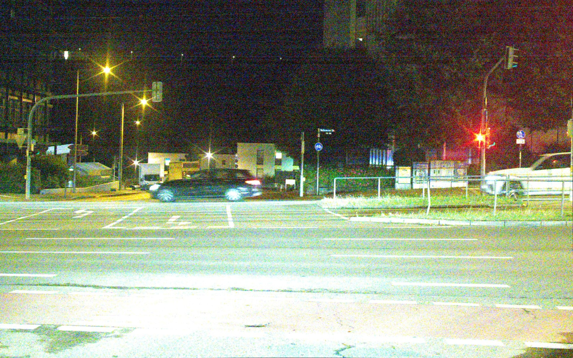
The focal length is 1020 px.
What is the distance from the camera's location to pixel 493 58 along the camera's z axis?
170 ft

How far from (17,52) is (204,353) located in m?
61.9

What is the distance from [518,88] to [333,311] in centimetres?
4559

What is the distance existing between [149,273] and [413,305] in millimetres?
4384

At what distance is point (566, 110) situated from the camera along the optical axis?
189 ft

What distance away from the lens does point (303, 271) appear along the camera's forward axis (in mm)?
14955

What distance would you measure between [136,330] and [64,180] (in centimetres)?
5716

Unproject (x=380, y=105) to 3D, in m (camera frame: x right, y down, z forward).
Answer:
(5.54, -4.01, 58.73)

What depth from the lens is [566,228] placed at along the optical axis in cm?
2283

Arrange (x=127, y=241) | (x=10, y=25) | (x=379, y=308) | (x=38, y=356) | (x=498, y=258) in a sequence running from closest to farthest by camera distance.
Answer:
(x=38, y=356), (x=379, y=308), (x=498, y=258), (x=127, y=241), (x=10, y=25)

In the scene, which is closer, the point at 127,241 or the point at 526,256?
the point at 526,256

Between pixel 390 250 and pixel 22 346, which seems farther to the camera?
pixel 390 250

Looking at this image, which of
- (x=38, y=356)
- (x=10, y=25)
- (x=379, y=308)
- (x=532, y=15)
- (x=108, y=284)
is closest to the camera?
(x=38, y=356)

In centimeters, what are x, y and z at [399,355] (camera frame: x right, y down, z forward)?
(97, 151, 860)

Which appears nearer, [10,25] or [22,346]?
[22,346]

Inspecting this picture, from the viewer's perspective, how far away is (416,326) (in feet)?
32.9

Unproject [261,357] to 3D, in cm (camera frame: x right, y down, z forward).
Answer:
(-19, 146, 828)

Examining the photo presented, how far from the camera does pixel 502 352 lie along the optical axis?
28.6ft

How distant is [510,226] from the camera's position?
23045 mm

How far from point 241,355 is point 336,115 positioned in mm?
50048

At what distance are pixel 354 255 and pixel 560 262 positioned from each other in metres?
3.36

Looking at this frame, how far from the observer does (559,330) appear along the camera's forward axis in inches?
399

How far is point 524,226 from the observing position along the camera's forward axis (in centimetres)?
2296
